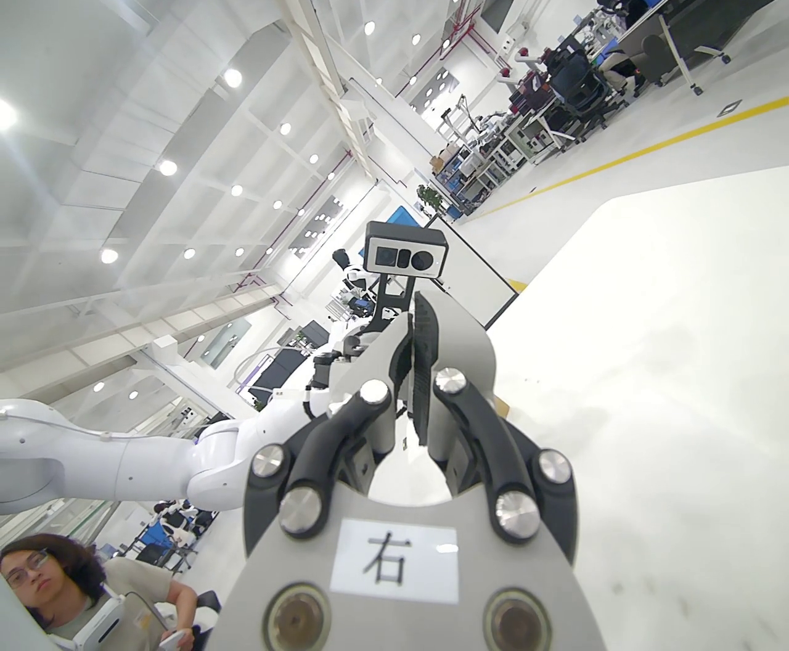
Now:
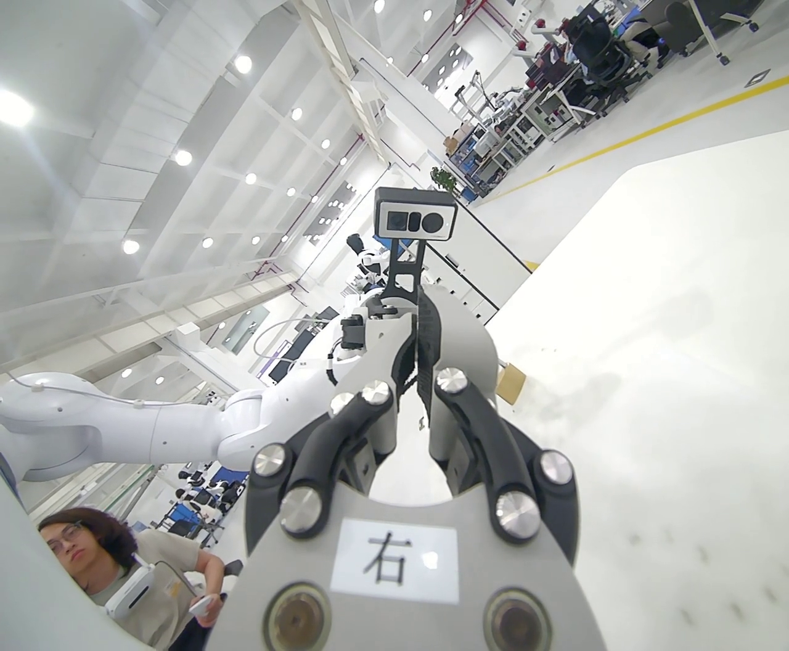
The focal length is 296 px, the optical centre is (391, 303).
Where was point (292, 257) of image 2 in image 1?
[276, 269]
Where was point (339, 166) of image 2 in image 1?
[327, 180]
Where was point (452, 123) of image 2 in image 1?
[438, 143]
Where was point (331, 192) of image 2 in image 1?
[318, 206]
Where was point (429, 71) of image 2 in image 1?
[417, 93]
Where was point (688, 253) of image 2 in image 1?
[669, 289]
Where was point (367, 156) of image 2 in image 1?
[354, 172]
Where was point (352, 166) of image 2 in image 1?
[339, 181]
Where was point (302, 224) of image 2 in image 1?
[288, 236]
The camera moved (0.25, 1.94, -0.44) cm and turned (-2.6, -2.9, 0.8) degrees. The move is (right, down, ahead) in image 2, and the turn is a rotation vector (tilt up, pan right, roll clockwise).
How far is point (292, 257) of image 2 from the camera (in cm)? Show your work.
Match in image 1: (276, 269)
Lens distortion: small
Corrected for the turn = (276, 269) rotated by (2.6, 2.9, -0.8) degrees = (292, 258)
Disparity in y = 258 - 257 = 1 px, too small to triangulate
Depth by eye ≈ 709.6 cm
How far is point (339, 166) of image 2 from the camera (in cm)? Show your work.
Match in image 1: (327, 180)
Lens distortion: small
Corrected for the turn = (327, 180) rotated by (2.6, 2.9, -0.8) degrees = (340, 166)
Disparity in x = 340 - 339 = 1 px, too small to triangulate
Depth by eye ≈ 662.4 cm
